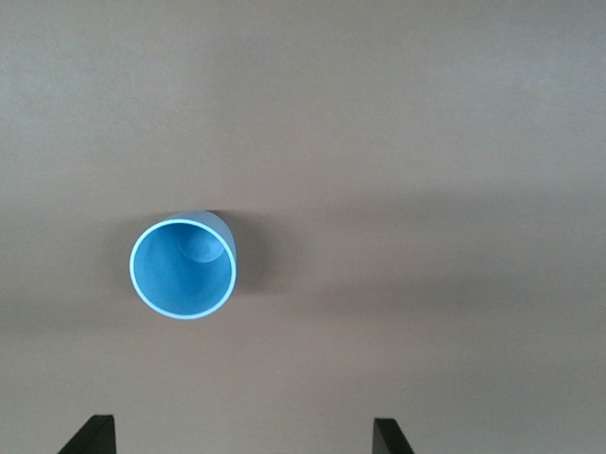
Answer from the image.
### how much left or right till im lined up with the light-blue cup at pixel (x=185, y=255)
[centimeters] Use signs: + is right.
-7.6

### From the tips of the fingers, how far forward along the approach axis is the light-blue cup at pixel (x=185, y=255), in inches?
10.6

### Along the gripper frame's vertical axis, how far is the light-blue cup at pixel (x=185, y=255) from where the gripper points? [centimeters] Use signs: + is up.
4.1

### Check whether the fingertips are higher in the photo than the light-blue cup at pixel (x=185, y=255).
no

